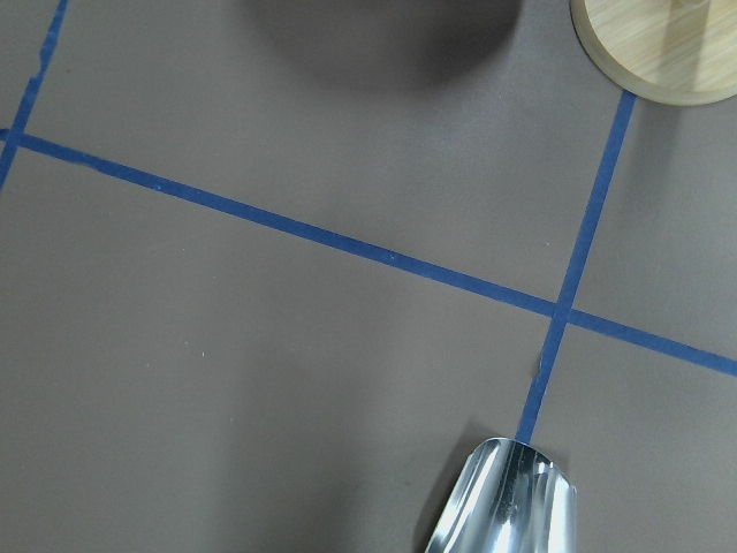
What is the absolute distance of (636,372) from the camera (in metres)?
0.349

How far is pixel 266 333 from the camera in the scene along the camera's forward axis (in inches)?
14.11

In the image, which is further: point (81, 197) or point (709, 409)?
point (81, 197)

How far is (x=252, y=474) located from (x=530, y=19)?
1.189ft

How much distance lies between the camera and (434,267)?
1.174ft

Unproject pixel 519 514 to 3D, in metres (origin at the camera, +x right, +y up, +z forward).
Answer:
(0.092, -0.146, 0.325)

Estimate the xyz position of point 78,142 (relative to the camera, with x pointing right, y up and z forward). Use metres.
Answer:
(-0.204, 0.093, 0.372)

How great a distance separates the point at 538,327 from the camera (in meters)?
0.353

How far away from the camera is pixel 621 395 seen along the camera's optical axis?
1.141ft

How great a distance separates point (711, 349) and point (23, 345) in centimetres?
46.0

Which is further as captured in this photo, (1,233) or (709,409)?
(1,233)

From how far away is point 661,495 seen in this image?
343 mm

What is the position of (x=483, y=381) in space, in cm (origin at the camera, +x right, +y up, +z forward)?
(7.5, -7.1, 35.1)

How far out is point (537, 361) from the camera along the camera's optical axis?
1.152 feet

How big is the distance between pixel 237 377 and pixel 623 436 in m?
0.256

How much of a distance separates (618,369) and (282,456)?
0.229m

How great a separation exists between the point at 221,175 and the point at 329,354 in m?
0.143

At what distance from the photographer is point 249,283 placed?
0.361 meters

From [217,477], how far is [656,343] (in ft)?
0.994

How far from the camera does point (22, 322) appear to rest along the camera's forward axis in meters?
0.364
